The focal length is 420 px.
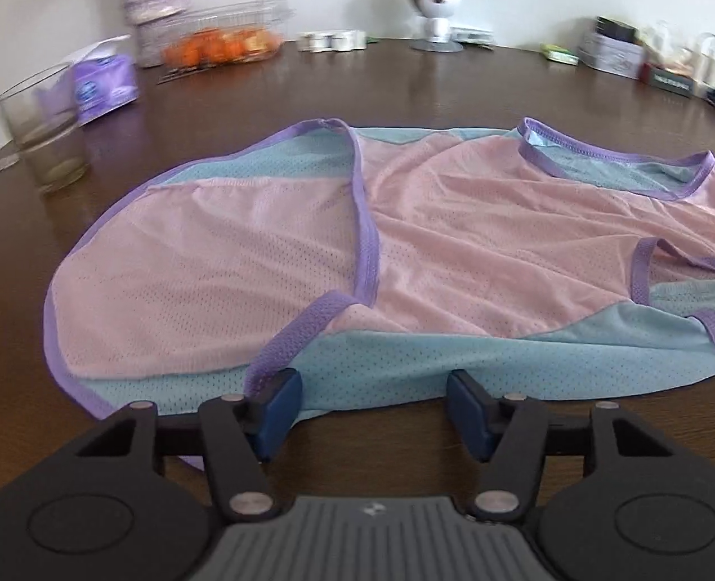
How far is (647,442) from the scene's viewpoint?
7.1 centimetres

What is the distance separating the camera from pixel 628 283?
19.5 cm

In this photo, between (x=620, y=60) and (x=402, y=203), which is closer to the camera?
(x=402, y=203)

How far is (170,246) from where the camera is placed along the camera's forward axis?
240 millimetres

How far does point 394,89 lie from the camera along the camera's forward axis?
0.443 m

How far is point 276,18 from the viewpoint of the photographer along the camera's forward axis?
24.29 inches

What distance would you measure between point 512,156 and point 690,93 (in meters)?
0.584

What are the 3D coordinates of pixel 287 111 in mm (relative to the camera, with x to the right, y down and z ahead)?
(-74, -186, 407)

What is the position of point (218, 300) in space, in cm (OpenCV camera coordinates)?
(-7.1, 0.6, 20.8)

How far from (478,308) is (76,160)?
39.4 centimetres

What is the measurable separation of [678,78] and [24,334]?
3.037 ft

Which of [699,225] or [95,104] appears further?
[95,104]

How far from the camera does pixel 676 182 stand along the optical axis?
27.8cm

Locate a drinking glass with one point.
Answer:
(42,133)

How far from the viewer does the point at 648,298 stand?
0.609ft

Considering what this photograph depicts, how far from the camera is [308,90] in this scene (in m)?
0.454

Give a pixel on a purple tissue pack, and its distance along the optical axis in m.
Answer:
(104, 83), 0.433 m

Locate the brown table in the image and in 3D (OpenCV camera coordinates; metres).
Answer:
(433,83), at (0.091, -0.252, 0.464)

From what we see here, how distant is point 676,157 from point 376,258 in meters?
0.376

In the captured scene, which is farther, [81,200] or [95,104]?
[95,104]
